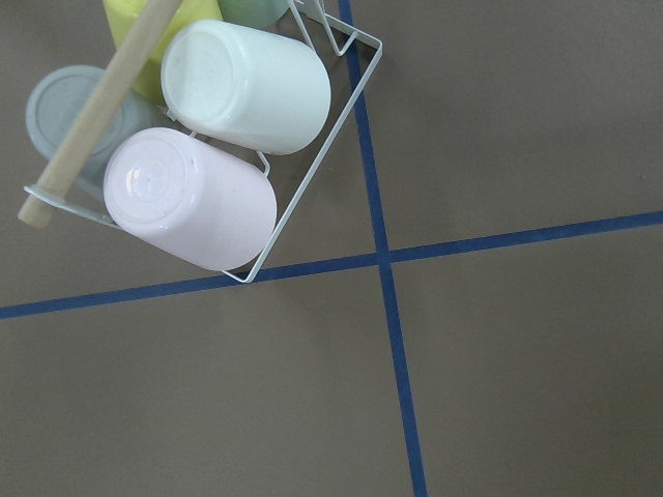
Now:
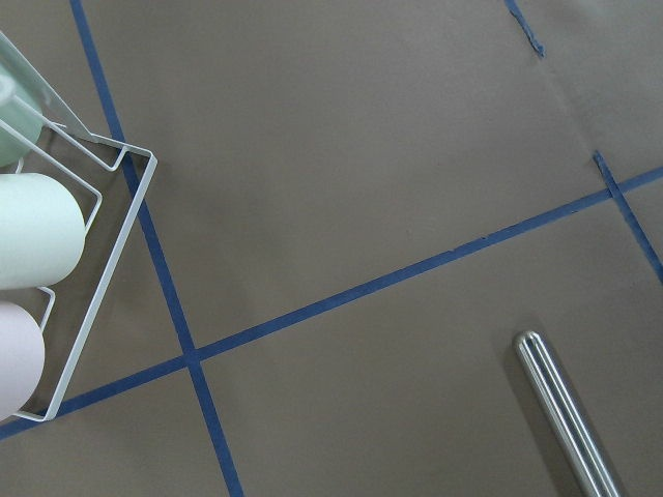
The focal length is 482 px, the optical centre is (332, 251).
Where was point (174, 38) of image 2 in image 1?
out of view
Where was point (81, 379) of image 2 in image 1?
[279, 253]
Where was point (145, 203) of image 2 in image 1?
[363, 95]
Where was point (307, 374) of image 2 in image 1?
[496, 301]
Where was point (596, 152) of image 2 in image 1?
out of view
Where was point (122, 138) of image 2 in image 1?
[352, 24]
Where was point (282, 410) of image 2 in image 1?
[463, 329]
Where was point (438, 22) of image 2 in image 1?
out of view
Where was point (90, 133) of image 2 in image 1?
[324, 13]
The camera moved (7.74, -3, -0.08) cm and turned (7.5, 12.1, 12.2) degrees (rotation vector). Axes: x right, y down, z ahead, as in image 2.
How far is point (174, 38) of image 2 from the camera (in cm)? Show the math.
In image 1: out of view, so can't triangulate
Estimated depth ≈ 44.8 cm
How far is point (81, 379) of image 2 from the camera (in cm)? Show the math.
In image 1: (279, 253)
Lens distortion: small
With the camera's turn undone = (279, 253) rotated by (-7.5, -12.1, -12.2) degrees = (180, 341)
Parallax in x = 180 − 81 = 99 px
Pixels from centre = 180 − 332 = -152 px
Depth = (focal length × move right − pixels from centre × move ahead) / parallax = (482 × 7.74 − (-152) × (-0.08)) / 99 = (3730.68 − 12.16) / 99 = 3718.52 / 99 = 37.6 cm
